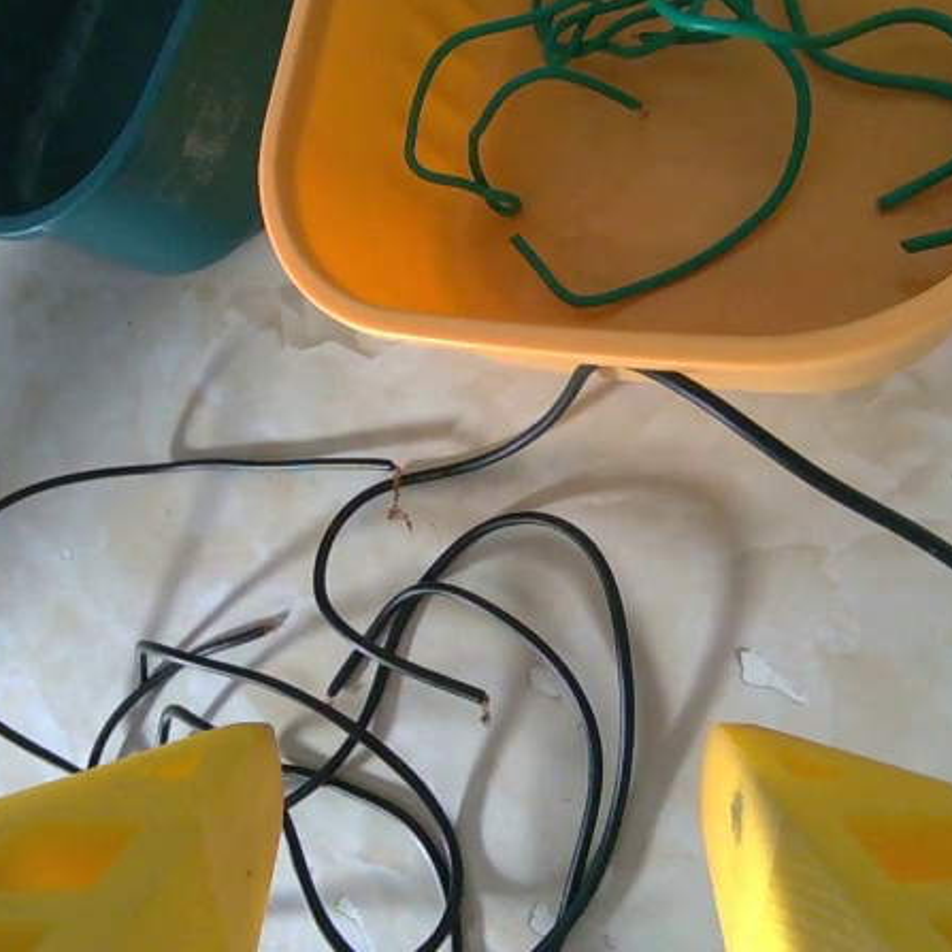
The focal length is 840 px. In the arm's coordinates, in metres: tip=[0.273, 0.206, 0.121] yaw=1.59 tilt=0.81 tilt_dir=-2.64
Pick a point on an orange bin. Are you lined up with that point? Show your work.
Orange bin: pixel (316, 207)
Where the gripper would land if lowered straight down: (704, 711)
Gap right in the image ≈ -0.068 m
Gap up in the image ≈ 0.113 m
Image right, in the arm's axes = (cos(yaw), sin(yaw)) = (cos(1.59), sin(1.59)) = (-0.019, 1.000)
Image up, in the arm's axes = (-sin(yaw), cos(yaw)) = (-1.000, -0.019)
Move = gap right × image right + gap up × image up = -0.068 × (-0.019, 1.000) + 0.113 × (-1.000, -0.019) = (-0.112, -0.070) m
Target = tip + move = (0.273, 0.206) + (-0.112, -0.070) = (0.161, 0.136) m
Distance to move = √((-0.112)² + (-0.070)²) = 0.132 m
Lined up (within 0.02 m)? 0.132 ≥ 0.02, so no
